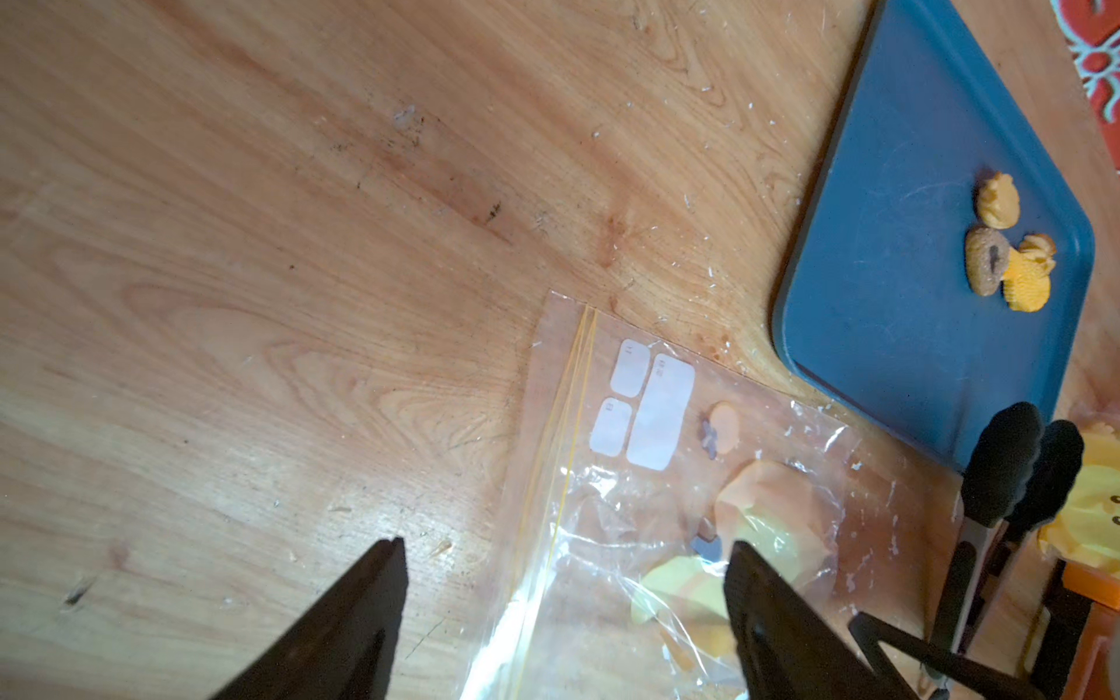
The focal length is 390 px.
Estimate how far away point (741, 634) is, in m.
0.088
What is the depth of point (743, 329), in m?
0.235
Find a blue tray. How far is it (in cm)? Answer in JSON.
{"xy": [879, 316], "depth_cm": 27.5}
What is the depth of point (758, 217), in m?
0.234
